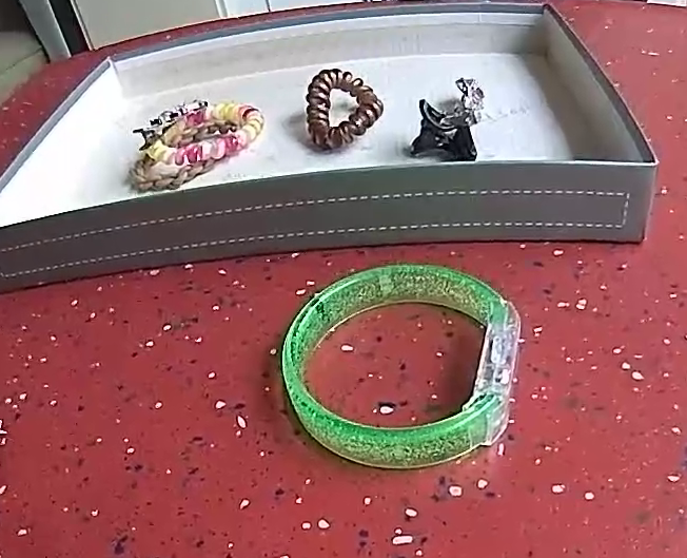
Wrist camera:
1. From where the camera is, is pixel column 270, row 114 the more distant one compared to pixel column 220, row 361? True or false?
True
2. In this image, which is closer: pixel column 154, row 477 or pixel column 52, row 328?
pixel column 154, row 477
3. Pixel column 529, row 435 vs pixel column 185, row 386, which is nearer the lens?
pixel column 529, row 435
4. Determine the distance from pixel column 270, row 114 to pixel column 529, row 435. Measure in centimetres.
24.3
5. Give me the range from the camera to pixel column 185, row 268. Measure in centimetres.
26.4
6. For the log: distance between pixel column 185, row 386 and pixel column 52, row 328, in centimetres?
8.0
